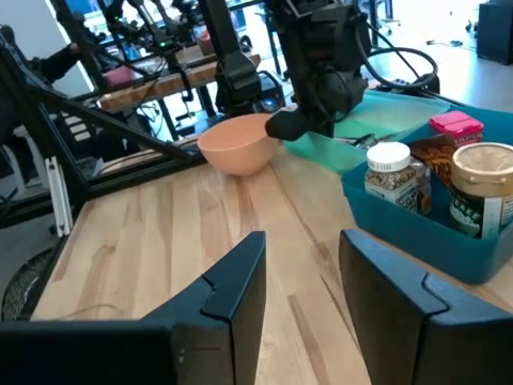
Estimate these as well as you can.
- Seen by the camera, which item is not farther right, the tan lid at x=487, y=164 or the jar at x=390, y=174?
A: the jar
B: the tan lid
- A
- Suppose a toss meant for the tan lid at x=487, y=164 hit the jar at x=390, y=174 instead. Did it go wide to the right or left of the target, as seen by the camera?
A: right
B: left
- B
